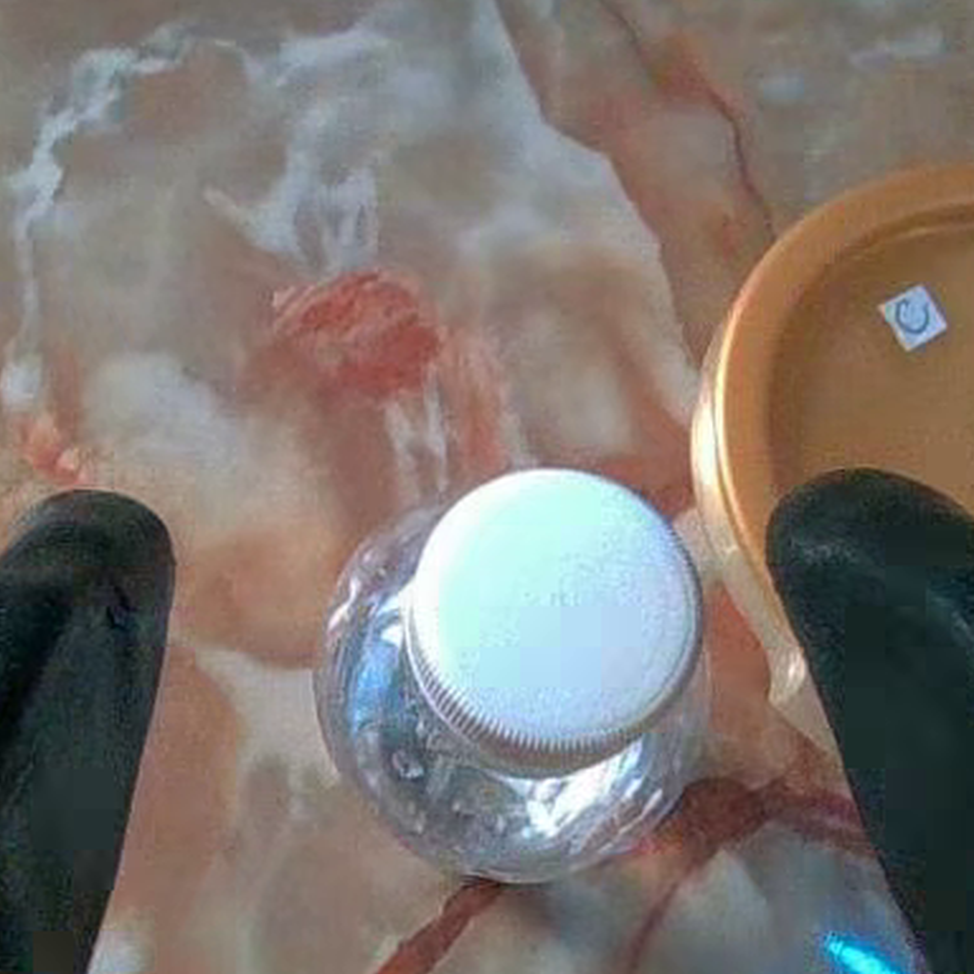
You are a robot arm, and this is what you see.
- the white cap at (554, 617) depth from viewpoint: 4 inches
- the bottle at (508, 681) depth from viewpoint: 4 inches
